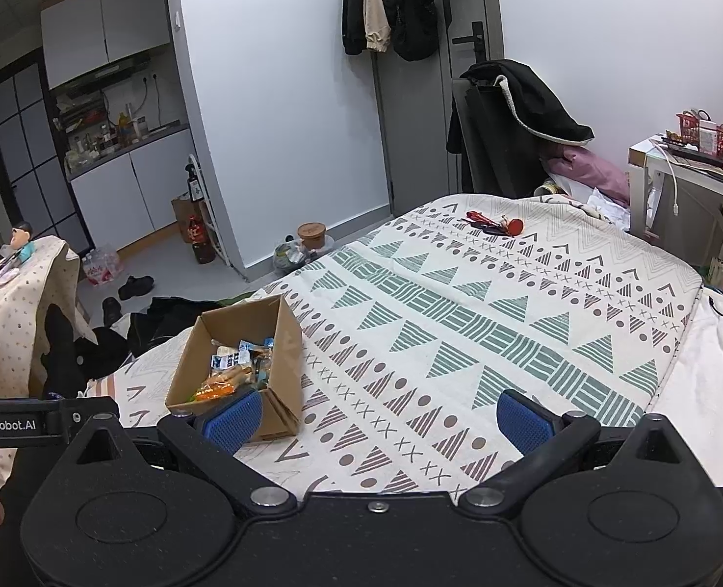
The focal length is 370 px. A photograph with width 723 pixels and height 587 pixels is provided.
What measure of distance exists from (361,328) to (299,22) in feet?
4.98

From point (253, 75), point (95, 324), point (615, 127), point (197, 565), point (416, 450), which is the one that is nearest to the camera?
point (197, 565)

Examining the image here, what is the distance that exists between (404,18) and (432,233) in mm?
1083

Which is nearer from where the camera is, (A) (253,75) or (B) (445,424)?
(B) (445,424)

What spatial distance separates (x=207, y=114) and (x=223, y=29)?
1.285 feet

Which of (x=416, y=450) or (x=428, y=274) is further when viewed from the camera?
(x=428, y=274)

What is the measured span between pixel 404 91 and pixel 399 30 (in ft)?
1.22

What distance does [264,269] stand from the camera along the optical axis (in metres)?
1.75

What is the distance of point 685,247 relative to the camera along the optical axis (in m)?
0.84

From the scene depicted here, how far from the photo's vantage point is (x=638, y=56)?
0.70 m

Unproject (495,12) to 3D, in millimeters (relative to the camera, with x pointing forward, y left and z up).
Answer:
(1015, -487, 1069)

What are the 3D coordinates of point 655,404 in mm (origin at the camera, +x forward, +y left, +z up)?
(360, -396, -148)

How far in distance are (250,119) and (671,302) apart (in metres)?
1.62

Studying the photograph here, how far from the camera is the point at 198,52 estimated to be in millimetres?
1156

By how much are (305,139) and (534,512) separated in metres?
1.79

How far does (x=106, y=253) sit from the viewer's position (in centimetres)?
201.6

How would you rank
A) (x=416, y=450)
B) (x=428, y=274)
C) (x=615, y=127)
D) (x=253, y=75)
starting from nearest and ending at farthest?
1. (x=416, y=450)
2. (x=428, y=274)
3. (x=615, y=127)
4. (x=253, y=75)

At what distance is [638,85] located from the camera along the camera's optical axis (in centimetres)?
75.8

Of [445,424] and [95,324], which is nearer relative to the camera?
[445,424]

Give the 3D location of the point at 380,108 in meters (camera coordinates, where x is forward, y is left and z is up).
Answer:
(1.789, -0.095, 0.995)

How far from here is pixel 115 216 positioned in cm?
218.3

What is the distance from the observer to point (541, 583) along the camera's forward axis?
33mm

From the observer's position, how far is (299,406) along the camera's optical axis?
1.529ft
